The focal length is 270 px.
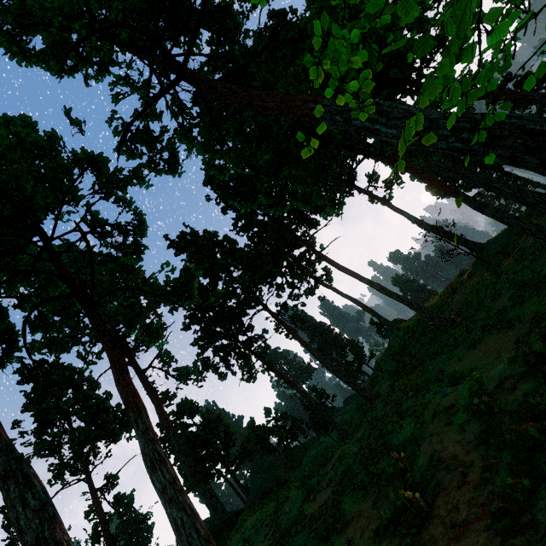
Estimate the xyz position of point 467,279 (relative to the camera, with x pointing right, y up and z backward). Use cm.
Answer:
(1842, -61, -2591)

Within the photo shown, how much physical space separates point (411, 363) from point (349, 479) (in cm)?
1309

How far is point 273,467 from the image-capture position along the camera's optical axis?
2642 centimetres

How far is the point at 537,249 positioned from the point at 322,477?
769 inches

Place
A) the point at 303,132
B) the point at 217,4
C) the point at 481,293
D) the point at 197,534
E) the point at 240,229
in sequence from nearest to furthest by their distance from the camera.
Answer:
the point at 197,534
the point at 217,4
the point at 303,132
the point at 481,293
the point at 240,229

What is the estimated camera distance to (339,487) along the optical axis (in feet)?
44.6

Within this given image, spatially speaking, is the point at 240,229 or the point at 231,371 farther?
the point at 240,229

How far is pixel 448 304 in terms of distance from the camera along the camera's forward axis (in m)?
24.9

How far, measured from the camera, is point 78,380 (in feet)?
104

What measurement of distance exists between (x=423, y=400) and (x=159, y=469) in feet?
41.6

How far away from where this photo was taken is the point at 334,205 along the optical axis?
16.1m

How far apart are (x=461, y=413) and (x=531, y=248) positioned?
13.8m

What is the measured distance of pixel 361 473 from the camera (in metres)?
13.2

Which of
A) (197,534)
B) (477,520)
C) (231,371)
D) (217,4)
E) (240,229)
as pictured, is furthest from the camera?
(240,229)

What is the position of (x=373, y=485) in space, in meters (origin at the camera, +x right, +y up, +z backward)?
(4.27, -9.04, -11.64)

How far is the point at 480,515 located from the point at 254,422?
34820 mm

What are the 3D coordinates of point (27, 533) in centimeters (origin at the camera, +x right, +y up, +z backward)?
(-721, -766, -802)

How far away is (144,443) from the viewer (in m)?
8.77

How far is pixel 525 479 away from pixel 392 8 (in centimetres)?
848

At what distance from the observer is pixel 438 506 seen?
7.61 metres

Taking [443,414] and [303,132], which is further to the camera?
[303,132]

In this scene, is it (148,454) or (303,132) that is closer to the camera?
(148,454)

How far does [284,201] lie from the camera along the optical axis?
12.9 m
